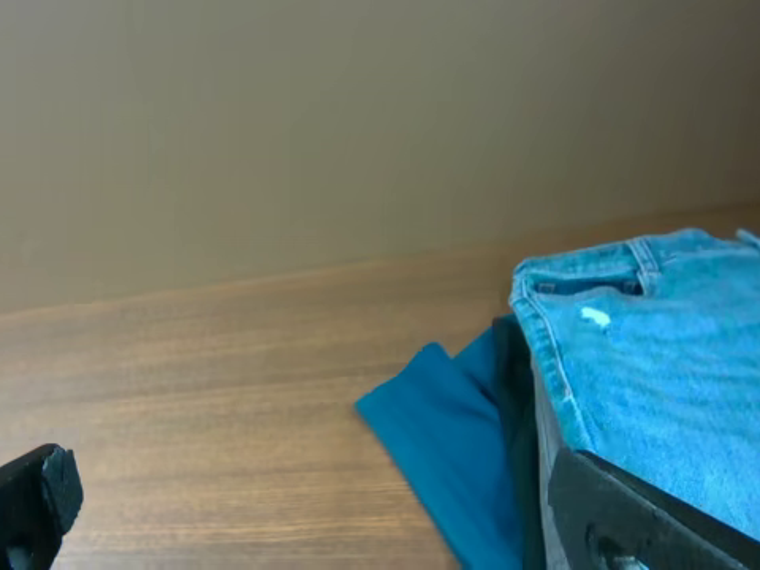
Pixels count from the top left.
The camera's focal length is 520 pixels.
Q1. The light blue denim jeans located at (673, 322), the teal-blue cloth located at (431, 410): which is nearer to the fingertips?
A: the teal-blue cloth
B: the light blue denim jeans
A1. A

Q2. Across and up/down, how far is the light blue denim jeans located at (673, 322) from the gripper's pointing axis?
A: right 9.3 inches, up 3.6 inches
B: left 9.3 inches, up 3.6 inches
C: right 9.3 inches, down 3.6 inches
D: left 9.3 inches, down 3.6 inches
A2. C

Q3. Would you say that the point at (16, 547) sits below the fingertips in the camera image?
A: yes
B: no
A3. A

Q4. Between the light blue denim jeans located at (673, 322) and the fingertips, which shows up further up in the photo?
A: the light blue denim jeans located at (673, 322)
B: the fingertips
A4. A

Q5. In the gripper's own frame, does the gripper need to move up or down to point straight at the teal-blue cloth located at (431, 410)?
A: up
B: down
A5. B

